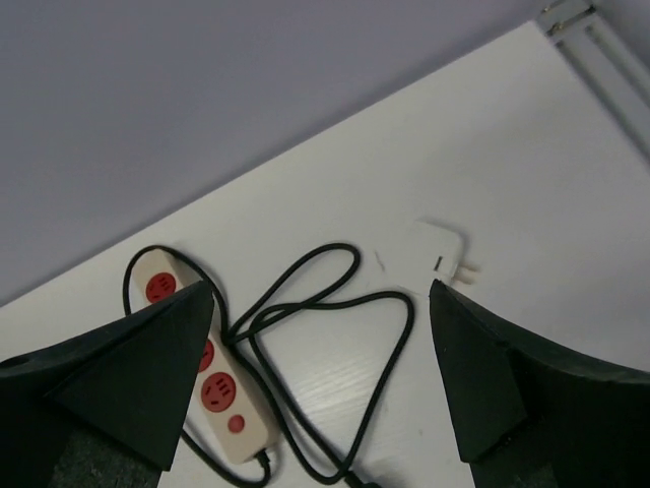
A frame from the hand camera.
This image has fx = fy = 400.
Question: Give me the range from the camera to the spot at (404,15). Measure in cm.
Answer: Around 34.9 cm

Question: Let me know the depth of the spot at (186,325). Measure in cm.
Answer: Around 12.5 cm

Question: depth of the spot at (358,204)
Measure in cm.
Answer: Around 41.5 cm

